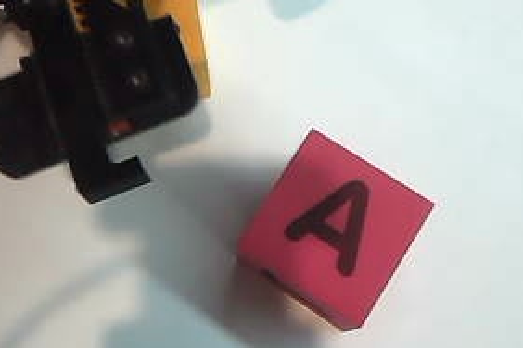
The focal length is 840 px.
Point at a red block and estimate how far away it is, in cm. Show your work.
Location: (336, 223)
Edge pixels: (293, 294), (373, 167)
Span in pixels = sqrt((373 - 293)**2 + (294 - 167)**2) = 150 px
Actual span ~ 5.3 cm
Depth = focal length * actual span / span in pixels = 840 * 5.3 / 150 = 29.7 cm
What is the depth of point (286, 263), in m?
0.289
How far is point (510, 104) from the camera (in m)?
0.353
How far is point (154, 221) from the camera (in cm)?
34.6
